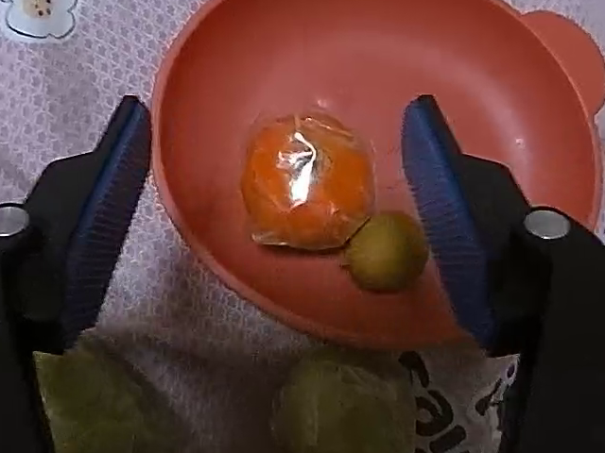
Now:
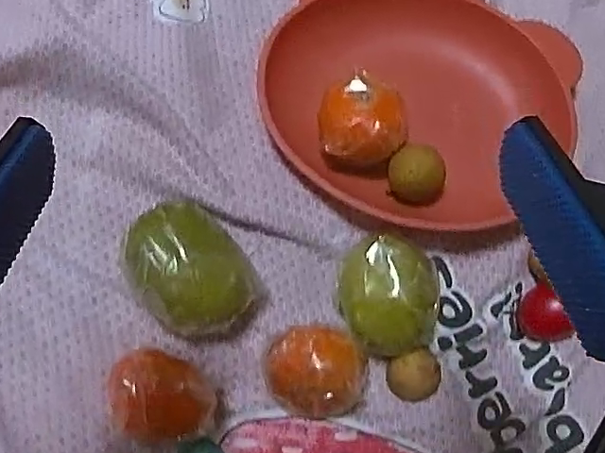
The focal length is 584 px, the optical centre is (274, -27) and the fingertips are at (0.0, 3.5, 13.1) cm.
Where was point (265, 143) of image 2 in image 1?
[167, 222]
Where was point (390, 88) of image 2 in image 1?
[348, 142]
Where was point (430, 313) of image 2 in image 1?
[402, 431]
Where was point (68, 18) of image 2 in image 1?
out of view
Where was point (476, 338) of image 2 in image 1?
[458, 442]
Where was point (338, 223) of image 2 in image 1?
[277, 328]
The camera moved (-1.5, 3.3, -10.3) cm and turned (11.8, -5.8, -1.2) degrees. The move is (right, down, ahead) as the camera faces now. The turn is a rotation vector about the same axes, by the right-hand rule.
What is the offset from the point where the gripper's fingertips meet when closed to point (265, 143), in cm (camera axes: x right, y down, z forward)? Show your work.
Match in image 1: (167, 222)
Lens distortion: noticeable, but triangulation still works here
With the camera's turn undone = (167, 222) rotated by (-11.8, 5.8, 1.2) degrees = (211, 373)
Shift in y = 373 - 143 = 230 px
Pixels from centre = 373 - (-27) = 400 px
Depth = (focal length * move down - pixels from centre * move ahead) / shift = (584 * 3.3 - 400 * (-10.3)) / 230 = (1927.2 - (-4120)) / 230 = 6047.2 / 230 = 26.3 cm
Right of the camera ~ -0.4 cm
Down from the camera ~ 8.0 cm
From the fingertips = (right, down, depth) - fingertips = (-0.4, 8.0, 26.3) - (0.0, 3.5, 13.1) = (-0.4, 4.5, 13.2) cm
Between the fingers? no
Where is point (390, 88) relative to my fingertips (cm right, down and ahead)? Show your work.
Match in image 1: (348, 142)
Lens distortion: small
With the camera's turn undone = (348, 142) rotated by (-11.8, 5.8, 1.2) degrees = (413, 290)
Shift in y = 290 - 88 = 202 px
Pixels from centre = 290 - (-27) = 317 px
Depth = (focal length * move down - pixels from centre * move ahead) / shift = (584 * 3.3 - 317 * (-10.3)) / 202 = (1927.2 - (-3265.1)) / 202 = 5192.3 / 202 = 25.7 cm
Right of the camera ~ 5.3 cm
Down from the camera ~ 5.2 cm
From the fingertips = (right, down, depth) - fingertips = (5.3, 5.2, 25.7) - (0.0, 3.5, 13.1) = (5.3, 1.7, 12.6) cm
Between the fingers? no
